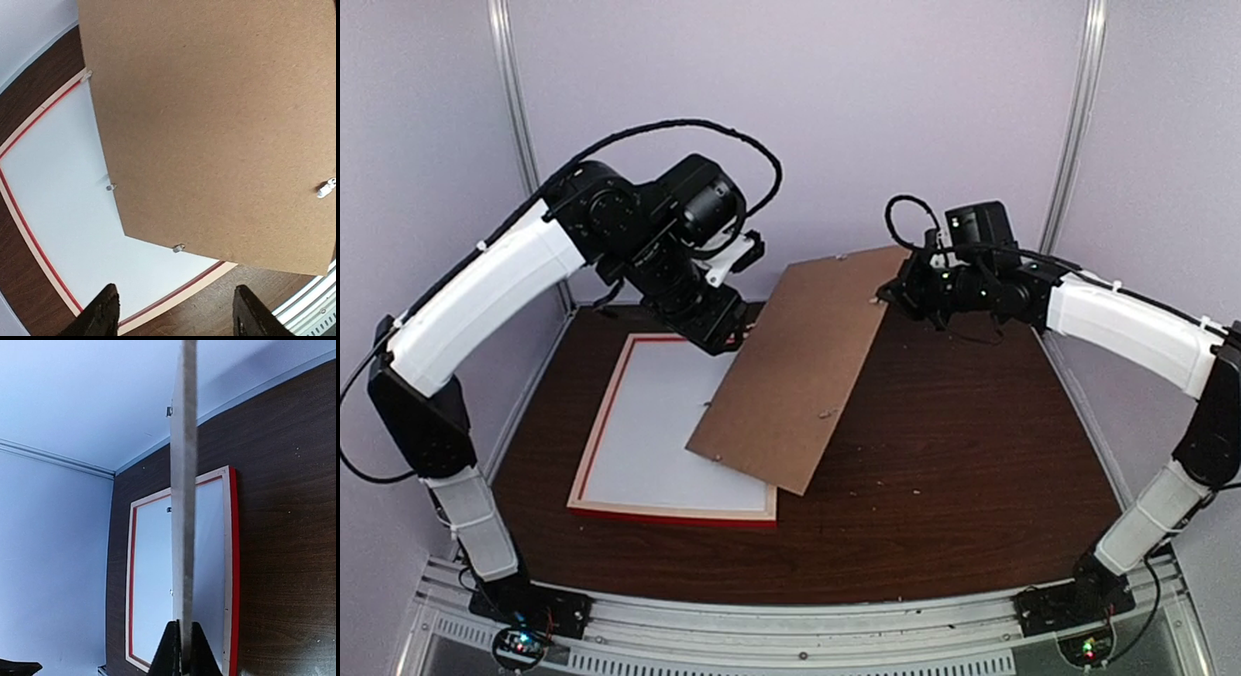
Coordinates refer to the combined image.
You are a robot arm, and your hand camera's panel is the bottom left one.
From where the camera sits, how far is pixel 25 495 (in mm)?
684

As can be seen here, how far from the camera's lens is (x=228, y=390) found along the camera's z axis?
1.443 ft

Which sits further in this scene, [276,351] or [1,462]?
[1,462]

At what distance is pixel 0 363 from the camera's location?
349mm

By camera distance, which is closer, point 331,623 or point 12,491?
point 331,623

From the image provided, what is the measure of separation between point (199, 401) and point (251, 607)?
42.3 centimetres

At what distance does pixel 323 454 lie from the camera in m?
0.287

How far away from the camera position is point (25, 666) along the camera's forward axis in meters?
0.209

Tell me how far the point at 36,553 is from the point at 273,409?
75.0 cm

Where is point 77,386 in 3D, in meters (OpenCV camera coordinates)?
(-0.201, -0.264, 0.448)

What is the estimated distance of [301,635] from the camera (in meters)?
0.259

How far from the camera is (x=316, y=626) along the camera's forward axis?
245 mm

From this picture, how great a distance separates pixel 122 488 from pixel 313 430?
60.2cm

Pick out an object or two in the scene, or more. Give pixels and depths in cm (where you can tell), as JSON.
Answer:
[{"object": "brown board", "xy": [184, 480]}, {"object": "white sheet", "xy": [150, 571], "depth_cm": 54.6}]

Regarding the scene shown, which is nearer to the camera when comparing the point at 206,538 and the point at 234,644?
the point at 234,644

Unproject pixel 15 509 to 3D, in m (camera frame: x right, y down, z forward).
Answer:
(-0.490, 0.006, 0.653)

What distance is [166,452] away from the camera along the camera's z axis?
1.990 feet

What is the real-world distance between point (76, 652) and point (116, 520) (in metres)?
0.486
